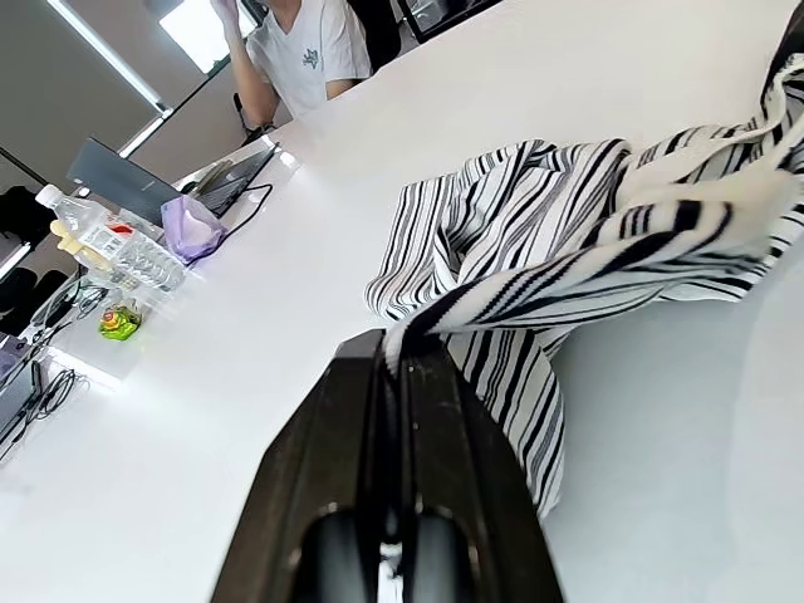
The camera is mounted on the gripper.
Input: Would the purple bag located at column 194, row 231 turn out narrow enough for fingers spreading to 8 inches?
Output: Yes
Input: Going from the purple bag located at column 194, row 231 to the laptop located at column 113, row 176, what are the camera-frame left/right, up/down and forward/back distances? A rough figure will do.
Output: 8 inches left, 5 inches up, 4 inches forward
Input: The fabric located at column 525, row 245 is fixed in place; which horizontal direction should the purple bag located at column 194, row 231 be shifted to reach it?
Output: Right
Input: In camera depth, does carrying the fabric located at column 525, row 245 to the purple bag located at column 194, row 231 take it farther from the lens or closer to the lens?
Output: Farther
